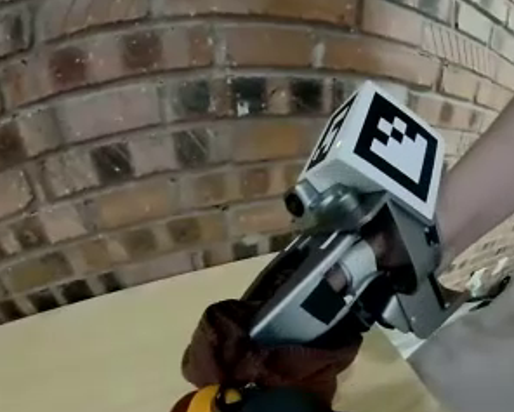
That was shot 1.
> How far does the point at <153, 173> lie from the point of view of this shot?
around 0.346 metres
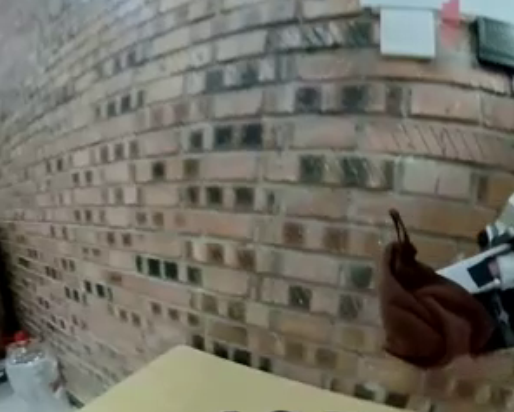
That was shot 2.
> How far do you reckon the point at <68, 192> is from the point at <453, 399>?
around 1.229 metres
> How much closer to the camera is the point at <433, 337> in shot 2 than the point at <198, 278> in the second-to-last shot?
0.244 metres
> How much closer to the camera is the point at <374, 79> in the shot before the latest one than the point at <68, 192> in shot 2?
0.464 metres
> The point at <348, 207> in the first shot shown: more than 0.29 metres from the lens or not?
no
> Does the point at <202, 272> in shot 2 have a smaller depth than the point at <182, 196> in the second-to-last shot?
no
